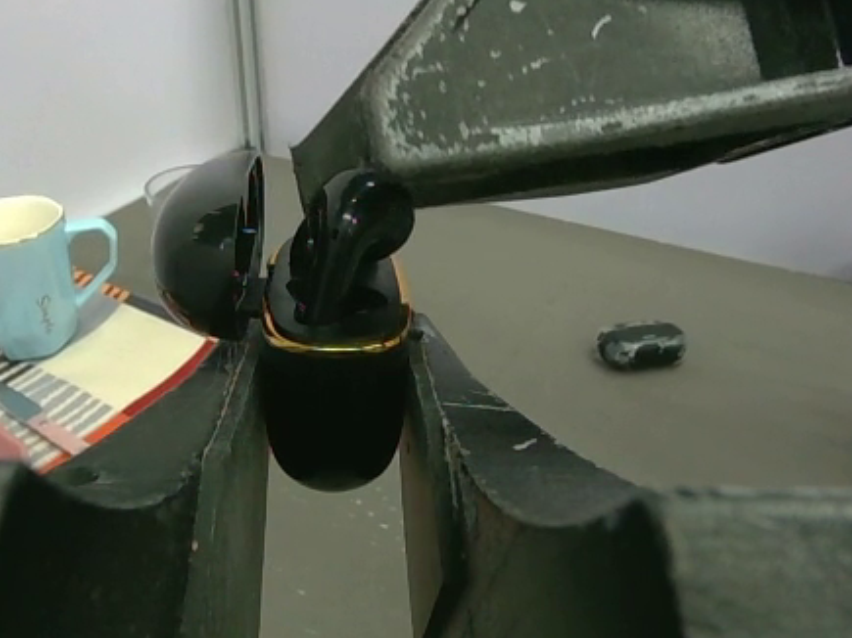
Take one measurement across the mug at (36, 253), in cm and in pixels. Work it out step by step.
Physical span ≈ 11.9 cm
Edges: (15, 196), (70, 339)
Span in the image = √((70 - 15)² + (339 - 196)²) = 153 px
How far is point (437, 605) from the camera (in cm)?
8.3
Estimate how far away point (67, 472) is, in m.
0.075
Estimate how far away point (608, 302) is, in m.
0.651
